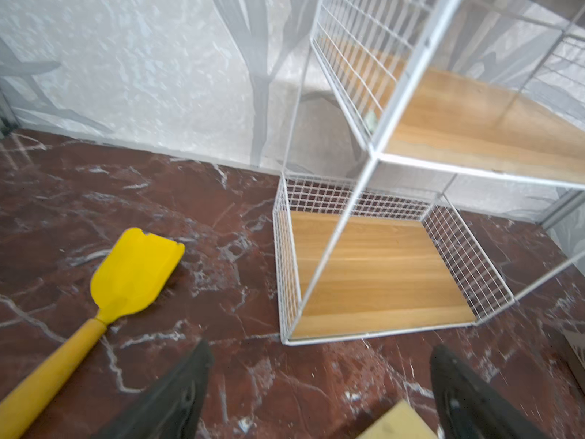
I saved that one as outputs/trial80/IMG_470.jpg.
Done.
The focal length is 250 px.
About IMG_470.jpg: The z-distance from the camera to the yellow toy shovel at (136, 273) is 27.6 cm.
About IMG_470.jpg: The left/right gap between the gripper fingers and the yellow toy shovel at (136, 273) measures 20.1 cm left.
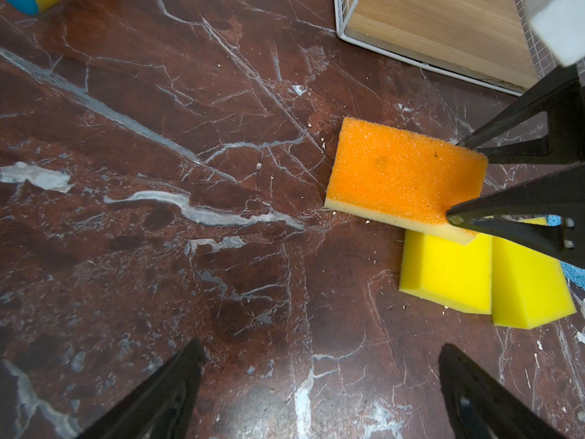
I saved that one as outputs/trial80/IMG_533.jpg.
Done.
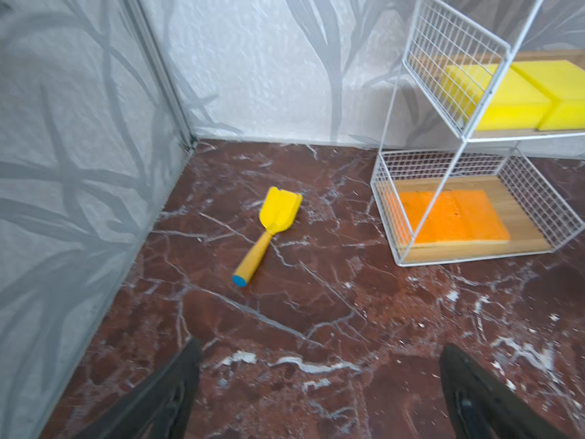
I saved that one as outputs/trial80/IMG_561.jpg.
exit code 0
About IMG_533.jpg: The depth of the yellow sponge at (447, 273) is 19.2 cm.
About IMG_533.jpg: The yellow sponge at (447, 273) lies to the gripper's right.
